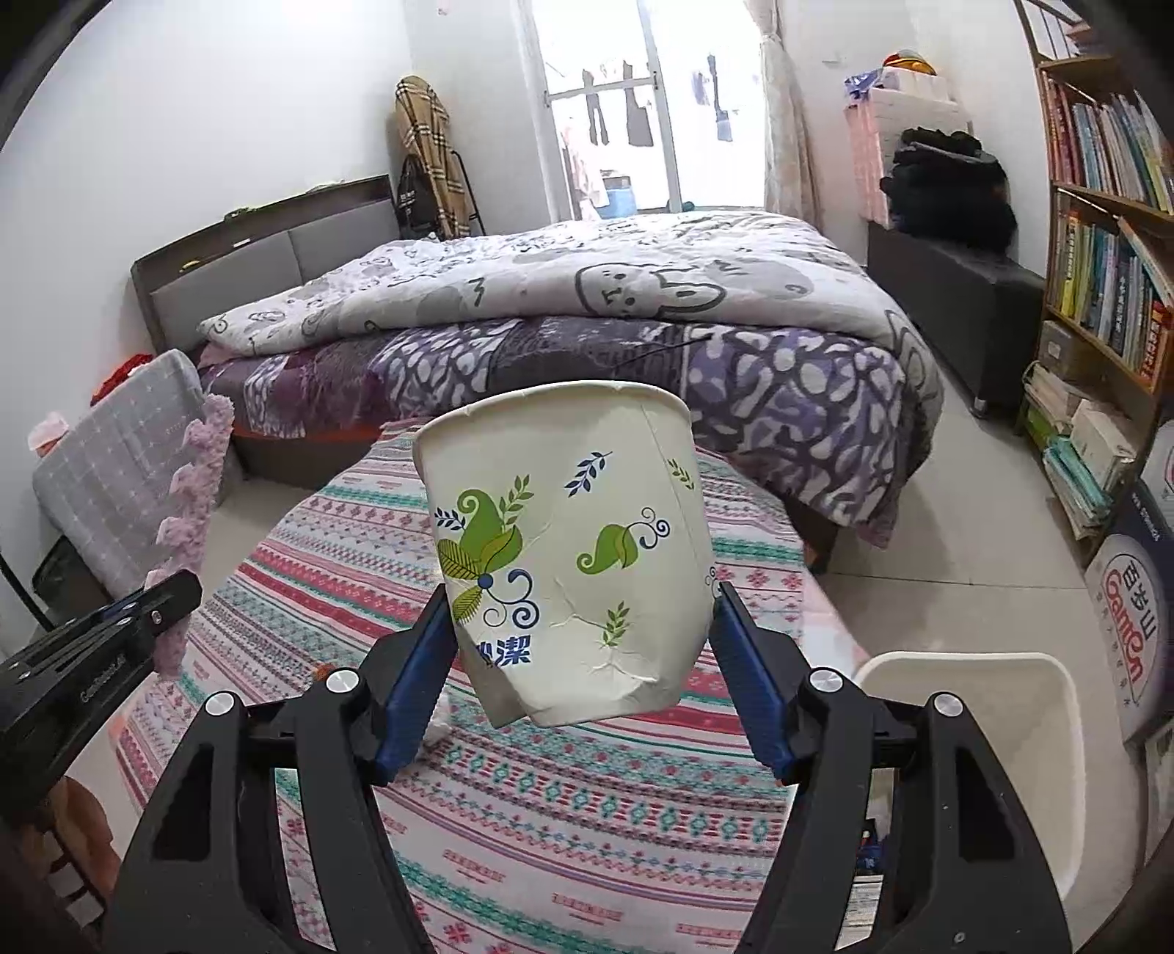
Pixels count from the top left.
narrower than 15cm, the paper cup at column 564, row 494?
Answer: Yes.
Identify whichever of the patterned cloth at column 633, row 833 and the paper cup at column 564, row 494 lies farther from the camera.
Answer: The patterned cloth.
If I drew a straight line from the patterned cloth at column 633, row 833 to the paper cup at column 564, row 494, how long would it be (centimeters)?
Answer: ~22.0cm.
